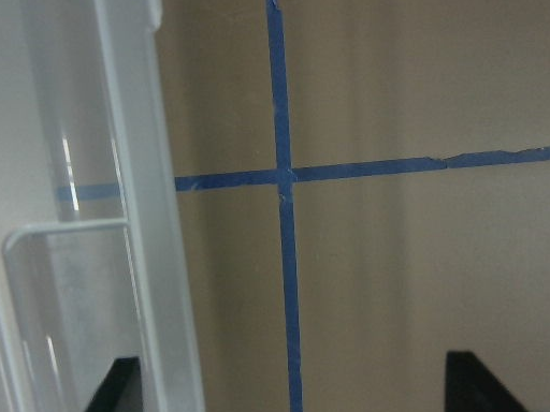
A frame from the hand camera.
Pixel [425, 254] lies at roughly 37 cm from the camera.
Pixel [288, 70] lies at roughly 32 cm from the camera.
Pixel [237, 261] lies at roughly 35 cm from the camera.
